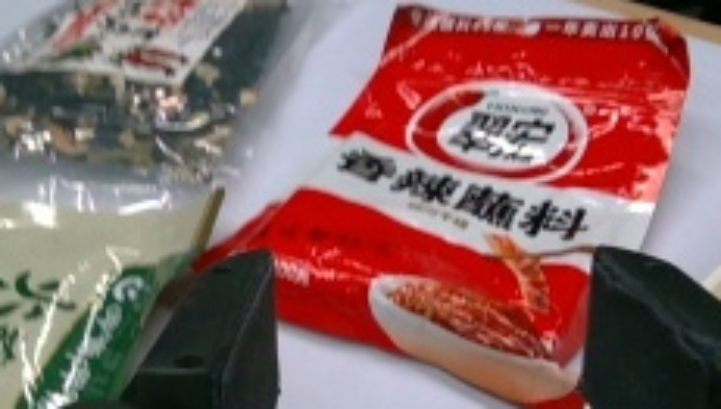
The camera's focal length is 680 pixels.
| the point at (57, 248) distance to camera | 28 centimetres. |
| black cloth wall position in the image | No black cloth wall in this image. |
| camera range to the red packet near (494, 170) | 31 centimetres. |
| depth at the point at (123, 332) | 24 centimetres. |
